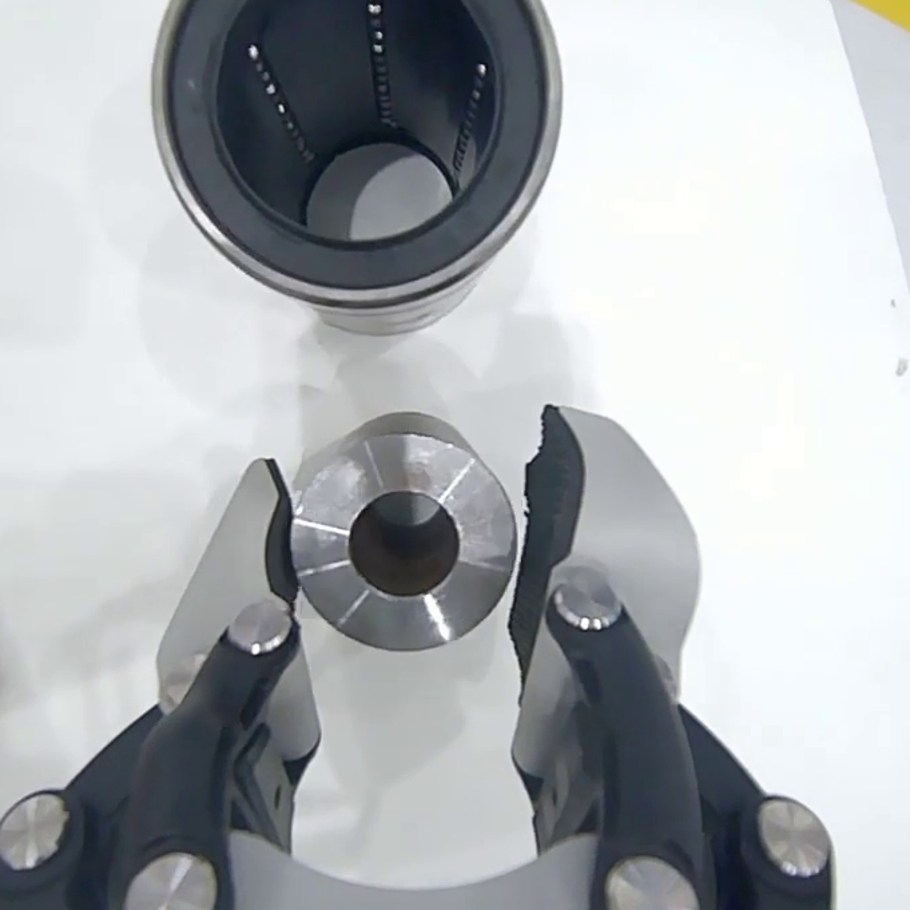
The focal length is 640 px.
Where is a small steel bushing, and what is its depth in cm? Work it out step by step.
Position in the image: (402, 549)
Edges: (342, 440), (461, 635)
Apparent size = √((461 − 342)² + (635 − 440)²) = 228 px
True size ≈ 3.7 cm
Distance = focal length × true size / apparent size = 640 × 3.7 / 228 = 10.4 cm
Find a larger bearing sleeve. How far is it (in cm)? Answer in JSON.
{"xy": [353, 106], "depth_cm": 12.1}
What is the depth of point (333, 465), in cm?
10.1
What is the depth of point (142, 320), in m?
0.148
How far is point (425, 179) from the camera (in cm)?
14.4
